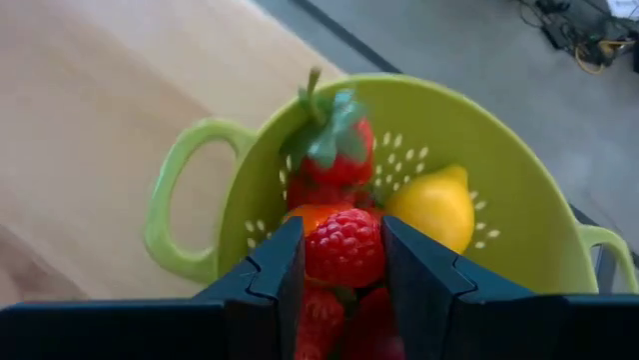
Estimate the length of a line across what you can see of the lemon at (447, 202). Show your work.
True size ≈ 3.4 cm
Edges: (409, 182), (474, 217)
Size in pixels = sqrt((474 - 409)^2 + (217 - 182)^2) = 74 px
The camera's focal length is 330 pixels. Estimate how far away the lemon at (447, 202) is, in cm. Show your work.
Distance from the camera = focal length * true size / size in pixels = 330 * 3.4 / 74 = 15.2 cm
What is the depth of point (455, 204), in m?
0.150
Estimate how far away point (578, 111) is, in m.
1.946
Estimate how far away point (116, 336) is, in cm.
3.5
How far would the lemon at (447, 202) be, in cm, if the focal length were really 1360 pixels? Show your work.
Distance from the camera = focal length * true size / size in pixels = 1360 * 3.4 / 74 = 62.5 cm
